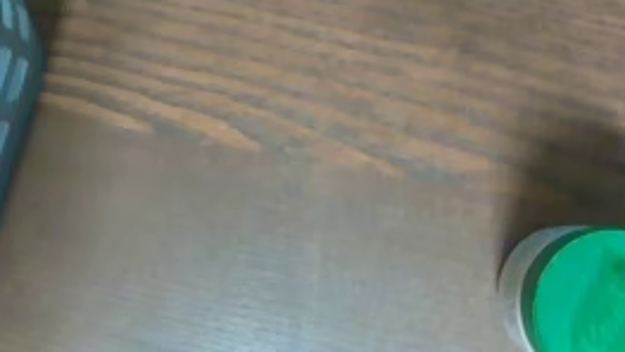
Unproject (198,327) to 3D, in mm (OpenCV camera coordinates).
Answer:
(-58, 75, 401)

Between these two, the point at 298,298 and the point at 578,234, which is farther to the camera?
the point at 298,298

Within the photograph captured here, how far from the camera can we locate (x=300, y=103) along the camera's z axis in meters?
0.404

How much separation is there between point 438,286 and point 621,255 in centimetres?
10.7

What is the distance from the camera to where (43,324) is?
40.7 cm

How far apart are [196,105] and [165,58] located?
3.1cm

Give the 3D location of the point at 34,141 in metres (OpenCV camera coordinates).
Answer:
(-0.148, -0.019, 0.413)

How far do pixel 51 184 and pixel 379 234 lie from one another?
6.85 inches

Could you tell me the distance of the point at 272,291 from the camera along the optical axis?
1.311 ft

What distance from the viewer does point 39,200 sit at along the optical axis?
411 millimetres

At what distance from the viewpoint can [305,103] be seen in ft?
1.323

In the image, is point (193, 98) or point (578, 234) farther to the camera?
point (193, 98)

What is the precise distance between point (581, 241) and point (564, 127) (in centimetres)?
10.1

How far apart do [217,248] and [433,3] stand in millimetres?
170

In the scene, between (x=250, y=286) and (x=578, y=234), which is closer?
(x=578, y=234)

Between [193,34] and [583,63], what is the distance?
20.5 cm

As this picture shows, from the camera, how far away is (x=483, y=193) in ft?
1.293

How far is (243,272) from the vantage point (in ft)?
1.315

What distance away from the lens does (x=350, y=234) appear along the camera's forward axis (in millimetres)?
398

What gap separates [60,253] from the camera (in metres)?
0.408

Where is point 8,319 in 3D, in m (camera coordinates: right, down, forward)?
(-0.157, 0.074, 0.409)
